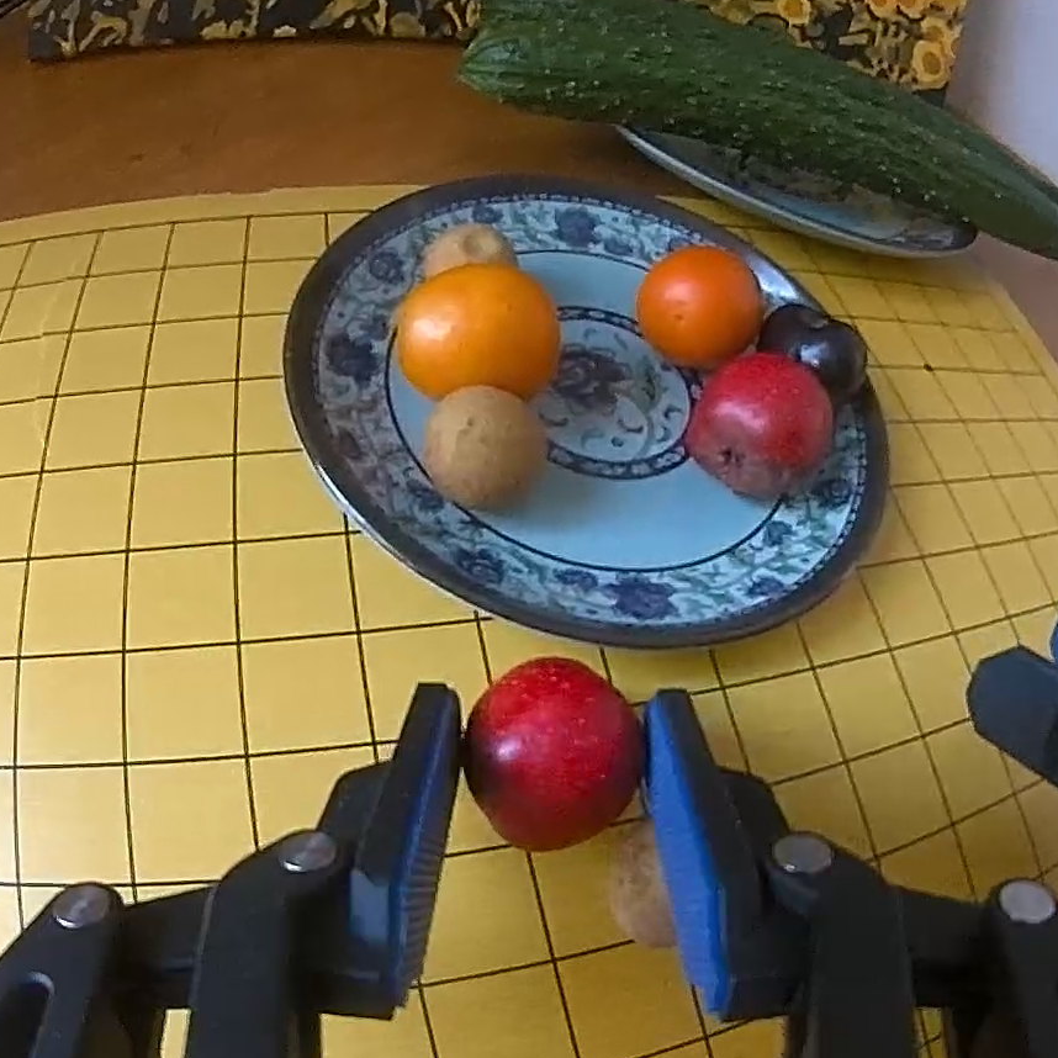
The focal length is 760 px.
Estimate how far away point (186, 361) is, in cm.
16.9
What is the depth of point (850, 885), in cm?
7.2
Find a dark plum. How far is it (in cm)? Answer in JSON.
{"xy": [814, 348], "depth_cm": 17.4}
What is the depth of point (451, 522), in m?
0.153
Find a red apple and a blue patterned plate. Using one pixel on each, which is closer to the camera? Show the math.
Red apple: at (555, 752), depth ≈ 10.8 cm
Blue patterned plate: at (639, 592), depth ≈ 15.3 cm
Compare the depths: 10.8 < 15.3
Closer to the camera: red apple
